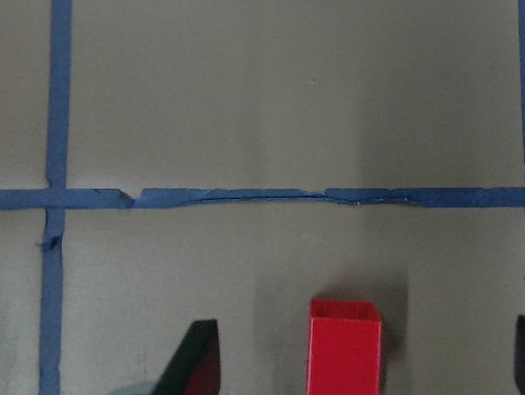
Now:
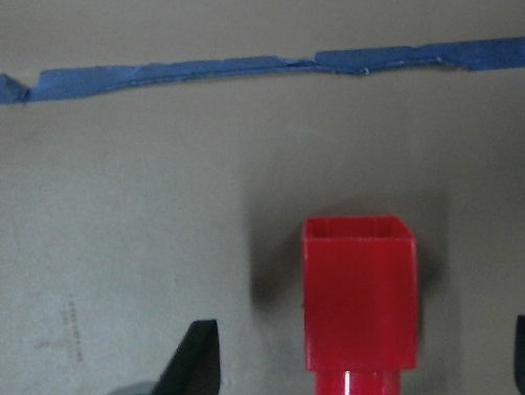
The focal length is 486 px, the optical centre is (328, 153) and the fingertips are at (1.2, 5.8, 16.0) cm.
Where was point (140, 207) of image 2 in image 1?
[198, 285]
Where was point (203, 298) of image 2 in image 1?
[235, 351]
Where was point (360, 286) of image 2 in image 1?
[344, 352]
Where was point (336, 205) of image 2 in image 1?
[331, 290]
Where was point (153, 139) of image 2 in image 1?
[212, 239]
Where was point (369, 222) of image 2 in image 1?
[353, 306]
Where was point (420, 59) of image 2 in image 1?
[394, 197]
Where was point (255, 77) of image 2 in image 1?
[284, 202]
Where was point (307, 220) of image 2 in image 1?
[312, 301]
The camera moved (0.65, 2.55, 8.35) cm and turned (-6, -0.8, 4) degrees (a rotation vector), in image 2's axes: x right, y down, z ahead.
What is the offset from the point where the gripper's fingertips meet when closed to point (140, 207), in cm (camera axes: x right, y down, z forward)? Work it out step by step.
Match in image 1: (198, 285)
Lens distortion: small
Corrected for the turn = (198, 285) rotated by (6, 0.8, -4) degrees = (216, 240)
Shift in x = 216 - 140 = 76 px
Pixels from centre = 216 - 328 = -112 px
Depth = (focal length * move right - pixels from centre * move ahead) / shift = (486 * 0.65 - (-112) * 8.35) / 76 = (315.9 - (-935.2)) / 76 = 1251.1 / 76 = 16.5 cm
Right of the camera = (x - centre x) * depth / focal length = (140 - 328) * 16.5 / 486 = -6.4 cm
Down from the camera = (y - centre y) * depth / focal length = (207 - 153) * 16.5 / 486 = 1.8 cm
From the fingertips = (right, down, depth) - fingertips = (-6.4, 1.8, 16.5) - (1.2, 5.8, 16.0) = (-7.6, -4.0, 0.5) cm
Between the fingers? no
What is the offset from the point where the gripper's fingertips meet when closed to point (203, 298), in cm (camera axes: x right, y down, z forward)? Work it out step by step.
Match in image 1: (235, 351)
Lens distortion: small
Corrected for the turn = (235, 351) rotated by (6, 0.8, -4) degrees = (257, 299)
Shift in x = 257 - 203 = 54 px
Pixels from centre = 257 - 328 = -71 px
Depth = (focal length * move right - pixels from centre * move ahead) / shift = (486 * 0.65 - (-71) * 8.35) / 54 = (315.9 - (-592.85)) / 54 = 908.75 / 54 = 16.8 cm
Right of the camera = (x - centre x) * depth / focal length = (203 - 328) * 16.8 / 486 = -4.3 cm
Down from the camera = (y - centre y) * depth / focal length = (298 - 153) * 16.8 / 486 = 5.0 cm
From the fingertips = (right, down, depth) - fingertips = (-4.3, 5.0, 16.8) - (1.2, 5.8, 16.0) = (-5.5, -0.8, 0.8) cm
Between the fingers? no
